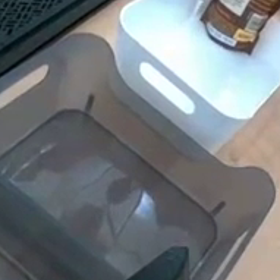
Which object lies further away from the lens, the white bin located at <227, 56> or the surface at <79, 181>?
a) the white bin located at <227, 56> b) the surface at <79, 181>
a) the white bin located at <227, 56>
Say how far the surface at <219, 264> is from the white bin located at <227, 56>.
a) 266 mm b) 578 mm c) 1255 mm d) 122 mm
a) 266 mm
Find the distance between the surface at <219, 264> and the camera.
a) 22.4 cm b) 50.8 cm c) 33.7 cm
c) 33.7 cm
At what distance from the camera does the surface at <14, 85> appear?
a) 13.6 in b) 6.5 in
a) 13.6 in
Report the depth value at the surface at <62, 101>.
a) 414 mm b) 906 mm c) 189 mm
a) 414 mm
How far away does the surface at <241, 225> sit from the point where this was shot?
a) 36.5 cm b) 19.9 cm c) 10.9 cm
a) 36.5 cm
